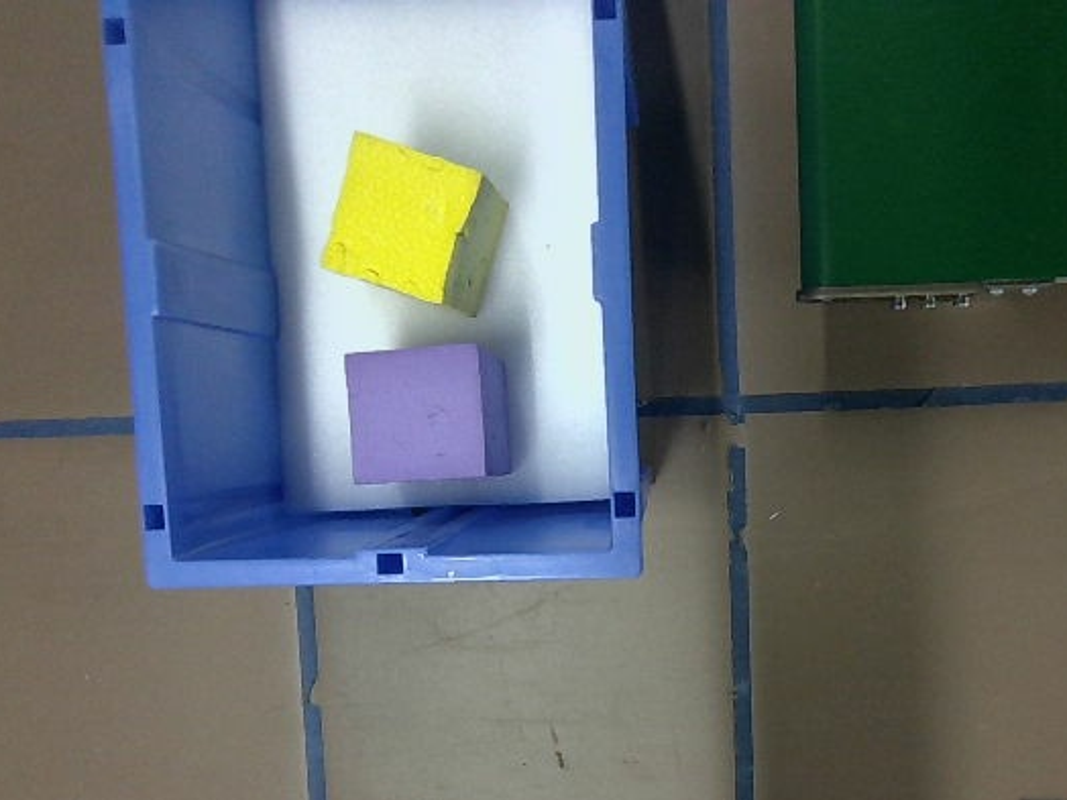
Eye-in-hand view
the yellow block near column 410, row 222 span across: 7.7 cm
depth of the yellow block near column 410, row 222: 40.8 cm
